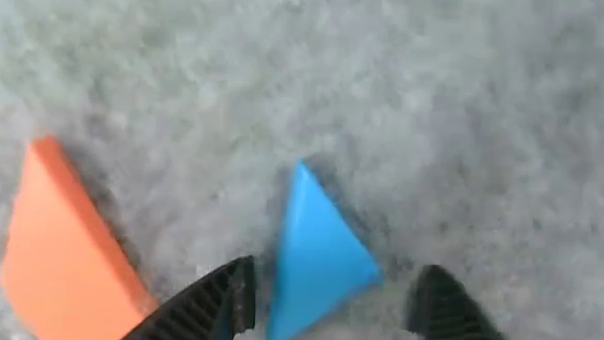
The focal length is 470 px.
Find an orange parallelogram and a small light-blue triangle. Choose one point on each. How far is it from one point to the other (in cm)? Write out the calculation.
Orange parallelogram: at (62, 262), depth ≈ 11.3 cm
Small light-blue triangle: at (311, 253), depth ≈ 12.3 cm
Difference in the image plane ≈ 6.0 cm
Depth difference = 12.3 − 11.3 = 1.0 cm
Straight-line distance = √(difference in the image plane² + depth difference²) = √(6.0² + 1.0²) = 6.1 cm
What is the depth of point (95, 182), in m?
0.11
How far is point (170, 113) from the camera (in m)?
0.11
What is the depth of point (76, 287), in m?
0.12
